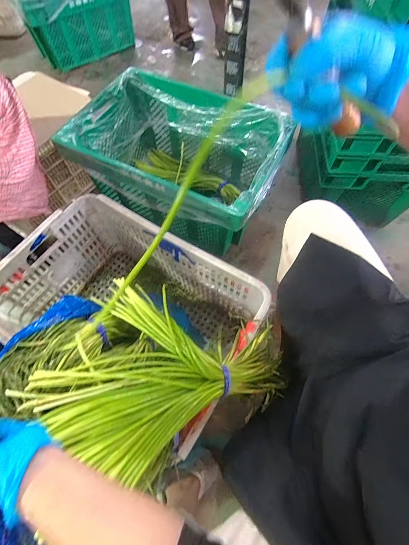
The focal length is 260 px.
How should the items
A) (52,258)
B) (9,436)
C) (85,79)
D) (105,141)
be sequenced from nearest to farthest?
(9,436) < (52,258) < (105,141) < (85,79)

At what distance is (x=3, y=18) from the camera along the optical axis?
1.241 m

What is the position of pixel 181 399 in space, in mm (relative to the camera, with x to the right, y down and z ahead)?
(-39, 218, 454)

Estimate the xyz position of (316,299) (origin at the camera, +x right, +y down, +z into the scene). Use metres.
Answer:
(0.213, 0.051, 0.499)

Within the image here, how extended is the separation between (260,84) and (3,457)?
1.739 meters

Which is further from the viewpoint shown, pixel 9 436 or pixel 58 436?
pixel 58 436

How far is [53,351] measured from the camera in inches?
18.60

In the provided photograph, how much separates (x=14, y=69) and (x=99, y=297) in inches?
50.91

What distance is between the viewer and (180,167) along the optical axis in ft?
3.361

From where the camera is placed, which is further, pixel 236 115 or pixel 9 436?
pixel 236 115

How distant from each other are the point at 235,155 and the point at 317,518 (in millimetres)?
950

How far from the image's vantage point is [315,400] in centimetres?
44.0

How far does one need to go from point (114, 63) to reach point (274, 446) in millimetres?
1767

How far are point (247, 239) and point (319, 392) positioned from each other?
70.0cm

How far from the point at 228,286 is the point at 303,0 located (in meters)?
2.323

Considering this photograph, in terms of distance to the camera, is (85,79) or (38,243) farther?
(85,79)

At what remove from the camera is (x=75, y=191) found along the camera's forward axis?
1.037 meters

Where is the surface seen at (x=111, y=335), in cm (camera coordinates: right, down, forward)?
(-20.3, 13.8, 57.7)

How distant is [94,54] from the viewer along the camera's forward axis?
1320mm

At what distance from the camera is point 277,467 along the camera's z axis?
1.410ft

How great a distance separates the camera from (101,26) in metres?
1.230

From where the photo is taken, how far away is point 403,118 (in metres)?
0.255

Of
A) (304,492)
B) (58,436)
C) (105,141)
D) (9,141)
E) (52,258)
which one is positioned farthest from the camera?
(105,141)
